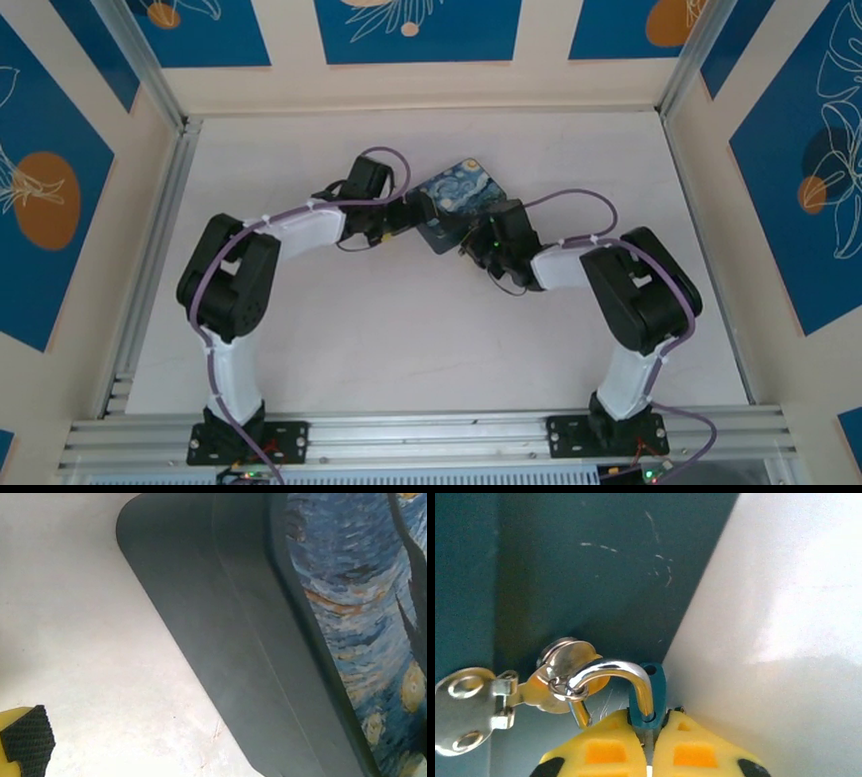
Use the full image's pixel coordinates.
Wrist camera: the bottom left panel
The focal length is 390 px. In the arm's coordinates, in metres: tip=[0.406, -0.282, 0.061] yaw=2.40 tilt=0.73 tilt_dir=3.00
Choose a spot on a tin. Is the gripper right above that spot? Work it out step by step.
Tin: pixel (386, 542)
Where the gripper would land: (157, 682)
Gap right in the image ≈ 0.020 m
Gap up in the image ≈ 0.044 m
Image right, in the arm's axes = (cos(yaw), sin(yaw)) = (cos(2.40), sin(2.40)) = (-0.737, 0.675)
Image up, in the arm's axes = (-sin(yaw), cos(yaw)) = (-0.675, -0.737)
Move = gap right · image right + gap up · image up = 0.020 · (-0.737, 0.675) + 0.044 · (-0.675, -0.737) = (-0.044, -0.019) m
Goal = tip + move = (0.406, -0.282) + (-0.044, -0.019) = (0.362, -0.301) m
Distance to move = √((-0.044)² + (-0.019)²) = 0.048 m
Lined up (within 0.02 m)? 0.048 ≥ 0.02, so no
